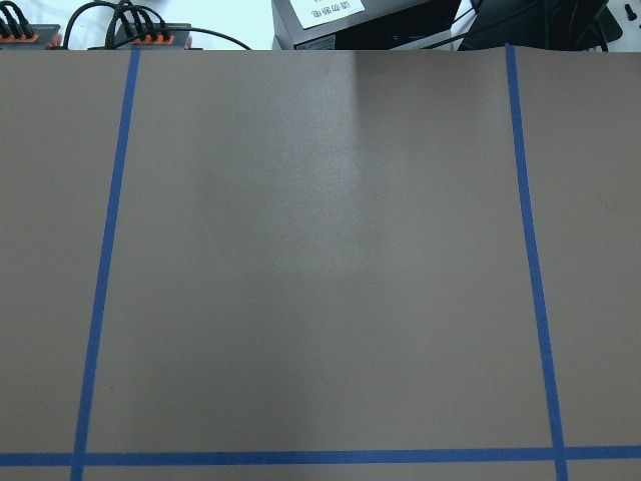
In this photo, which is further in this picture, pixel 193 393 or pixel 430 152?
pixel 430 152

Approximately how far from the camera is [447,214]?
44.4cm

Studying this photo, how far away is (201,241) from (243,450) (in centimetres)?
18.7

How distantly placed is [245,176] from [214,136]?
0.179 feet

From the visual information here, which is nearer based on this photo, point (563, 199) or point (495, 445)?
point (495, 445)

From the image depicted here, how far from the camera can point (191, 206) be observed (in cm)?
44.3

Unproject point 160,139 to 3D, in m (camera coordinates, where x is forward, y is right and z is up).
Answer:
(0.462, -0.160, 0.099)

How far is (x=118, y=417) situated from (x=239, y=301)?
0.139m

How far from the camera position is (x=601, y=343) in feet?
1.349

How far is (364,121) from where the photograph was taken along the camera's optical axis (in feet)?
1.544

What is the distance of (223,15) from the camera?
2.043ft

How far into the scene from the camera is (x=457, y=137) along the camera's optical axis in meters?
0.467

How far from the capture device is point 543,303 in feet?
1.381

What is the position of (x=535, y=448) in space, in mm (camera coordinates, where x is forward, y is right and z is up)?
(386, 180, -176)

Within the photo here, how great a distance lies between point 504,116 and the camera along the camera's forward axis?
1.556ft

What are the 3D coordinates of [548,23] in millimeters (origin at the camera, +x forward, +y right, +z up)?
(577, 285, 270)

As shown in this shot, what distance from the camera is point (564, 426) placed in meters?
0.391

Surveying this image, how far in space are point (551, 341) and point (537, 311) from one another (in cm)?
2.8

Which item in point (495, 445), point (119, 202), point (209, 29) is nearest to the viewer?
point (495, 445)

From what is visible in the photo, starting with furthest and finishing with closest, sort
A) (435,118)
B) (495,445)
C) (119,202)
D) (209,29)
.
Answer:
1. (209,29)
2. (435,118)
3. (119,202)
4. (495,445)

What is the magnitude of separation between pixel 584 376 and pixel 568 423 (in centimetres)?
4.3

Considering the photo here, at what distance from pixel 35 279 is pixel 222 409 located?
0.210m

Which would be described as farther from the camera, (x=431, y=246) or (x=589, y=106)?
(x=589, y=106)
